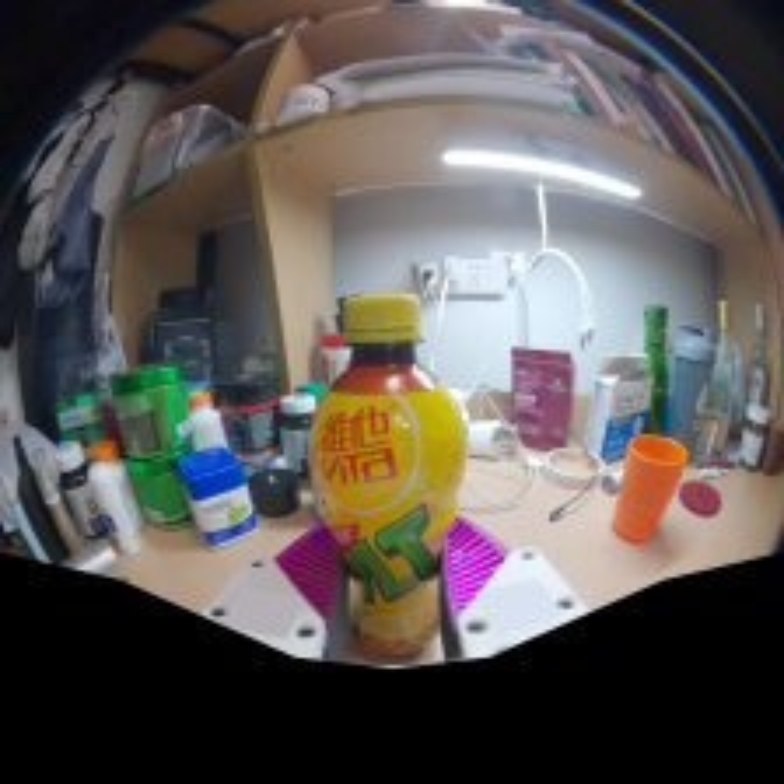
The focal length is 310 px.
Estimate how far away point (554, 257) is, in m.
0.548
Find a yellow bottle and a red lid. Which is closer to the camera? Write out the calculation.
Yellow bottle: at (386, 460), depth ≈ 8.1 cm
Red lid: at (334, 337), depth ≈ 46.1 cm
Depths: 8.1 < 46.1
Closer: yellow bottle
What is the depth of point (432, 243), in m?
0.581
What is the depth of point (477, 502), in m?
0.329
